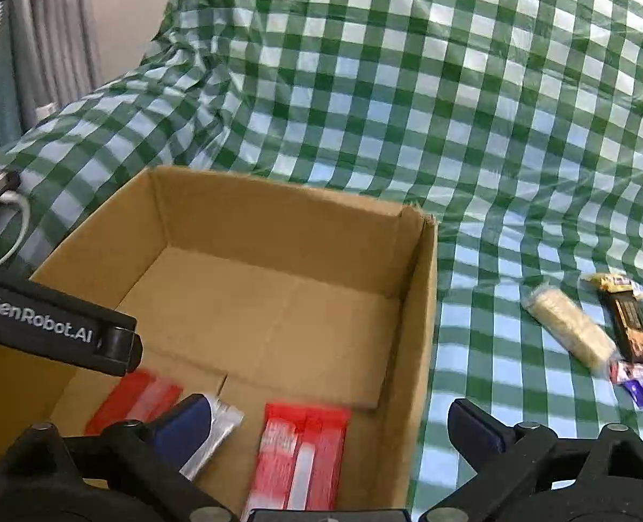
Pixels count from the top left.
- is point x=503, y=351 more distant from the lens than point x=445, y=285
Answer yes or no.
= no
- Point x=33, y=51 and point x=393, y=252: which is further from the camera?
= point x=33, y=51
- Which of these two is further from the camera: point x=414, y=280, point x=591, y=65?
= point x=591, y=65
- How far is point x=224, y=238 from where the picture was taken? Answer in inches.
= 15.5
- Any idea how far point x=503, y=351 is from point x=224, y=238? Answer in inches.
= 11.8
